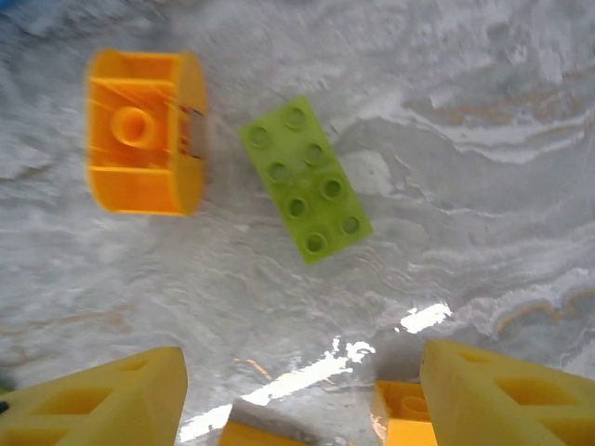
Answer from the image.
Suppose a gust pushed the orange hollow frame lego at x=147, y=111 rightward in the camera's view. Would that bring it nearer to the lime green lego at x=290, y=150 side to side?
[A] yes
[B] no
Answer: A
Sweeping your gaze from the left side of the picture, which of the orange hollow frame lego at x=147, y=111 or the lime green lego at x=290, y=150 would you notice earlier?
[A] the orange hollow frame lego
[B] the lime green lego
Answer: A
